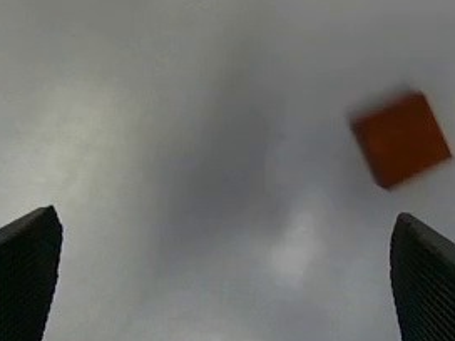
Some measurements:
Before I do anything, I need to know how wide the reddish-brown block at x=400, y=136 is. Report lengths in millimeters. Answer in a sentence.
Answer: The estimated width of the reddish-brown block at x=400, y=136 is 30 millimeters.
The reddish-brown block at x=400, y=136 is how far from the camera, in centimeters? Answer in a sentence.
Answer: The camera sees the reddish-brown block at x=400, y=136 at a depth of 25.3 centimeters.
